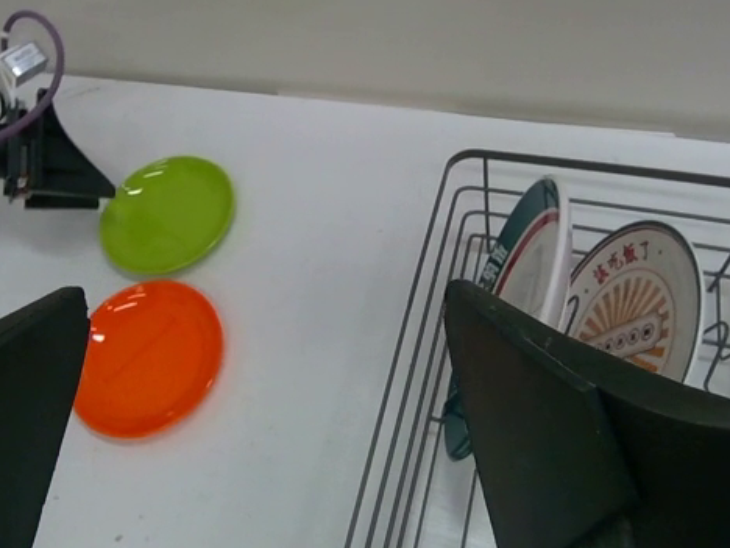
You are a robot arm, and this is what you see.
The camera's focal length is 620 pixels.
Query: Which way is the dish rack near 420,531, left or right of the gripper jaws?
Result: Right
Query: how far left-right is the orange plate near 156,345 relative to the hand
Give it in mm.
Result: 114 mm left
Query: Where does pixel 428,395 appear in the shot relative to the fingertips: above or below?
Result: Below
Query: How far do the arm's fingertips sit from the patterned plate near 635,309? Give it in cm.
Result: 34 cm
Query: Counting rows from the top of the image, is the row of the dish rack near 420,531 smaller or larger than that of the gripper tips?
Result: Larger
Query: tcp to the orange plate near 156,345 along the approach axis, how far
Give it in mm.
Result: 193 mm
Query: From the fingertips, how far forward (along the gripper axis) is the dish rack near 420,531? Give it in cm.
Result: 3 cm
